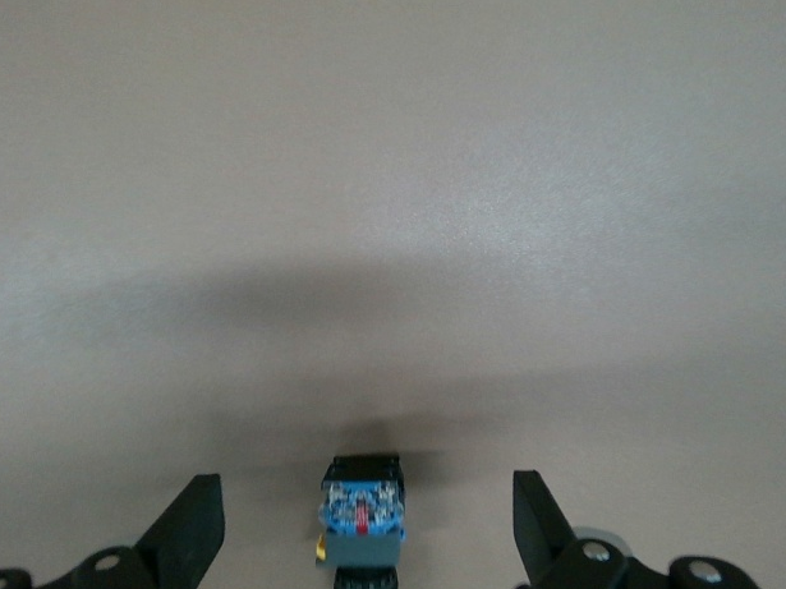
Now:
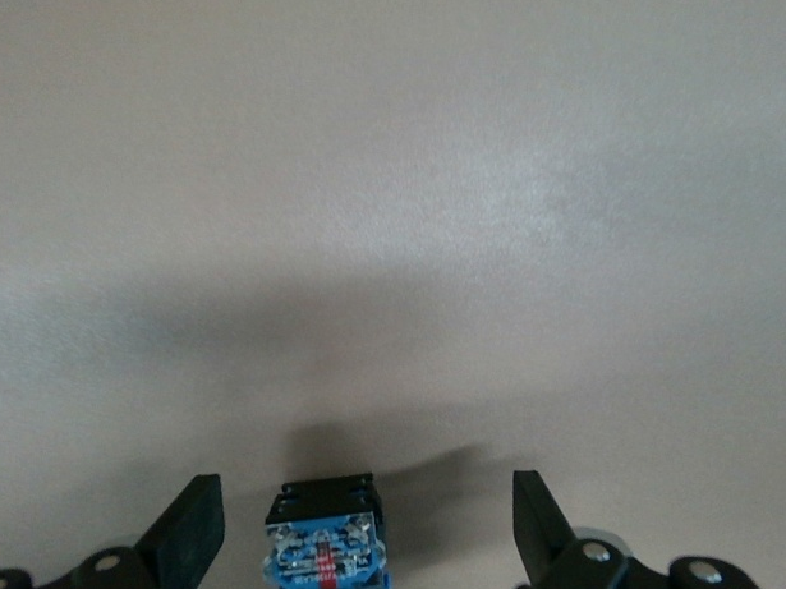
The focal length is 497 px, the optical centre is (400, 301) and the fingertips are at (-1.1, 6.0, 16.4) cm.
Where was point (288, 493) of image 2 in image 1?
[337, 464]
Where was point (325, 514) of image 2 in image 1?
[364, 479]
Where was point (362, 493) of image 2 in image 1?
[391, 469]
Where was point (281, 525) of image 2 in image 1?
[334, 483]
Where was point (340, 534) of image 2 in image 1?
[373, 495]
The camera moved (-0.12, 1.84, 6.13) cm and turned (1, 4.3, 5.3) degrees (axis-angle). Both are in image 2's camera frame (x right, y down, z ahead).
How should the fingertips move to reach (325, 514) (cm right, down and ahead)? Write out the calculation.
In image 1: (364, 479)
Lens distortion: small, but the shift is too small to rely on once the turn is undone
Depth by eye ≈ 14.8 cm
Right of the camera = (x - centre x) · depth / focal length = (325 - 400) · 14.8 / 497 = -2.2 cm
Down from the camera = (y - centre y) · depth / focal length = (514 - 301) · 14.8 / 497 = 6.3 cm
From the fingertips = (right, down, depth) - fingertips = (-2.2, 6.3, 14.8) - (-1.1, 6.0, 16.4) = (-1.1, 0.3, -1.6) cm
Between the fingers? yes
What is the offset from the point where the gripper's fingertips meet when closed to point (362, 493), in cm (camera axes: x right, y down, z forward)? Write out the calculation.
In image 1: (391, 469)
Lens distortion: small
Corrected for the turn = (391, 469) rotated by (-1, -4.3, -5.3) degrees = (370, 481)
Shift in y = 481 - 493 = -12 px
Pixels from centre = 481 - 301 = 180 px
Depth = (focal length · move down - pixels from centre · move ahead) / shift = (497 · 1.84 - 180 · 6.13) / (-12) = (914.48 - 1103.4) / (-12) = -188.92 / (-12) = 15.7 cm
Right of the camera = (x - centre x) · depth / focal length = (362 - 400) · 15.7 / 497 = -1.2 cm
Down from the camera = (y - centre y) · depth / focal length = (493 - 301) · 15.7 / 497 = 6.1 cm
From the fingertips = (right, down, depth) - fingertips = (-1.2, 6.1, 15.7) - (-1.1, 6.0, 16.4) = (-0.1, 0.1, -0.7) cm
Between the fingers? yes
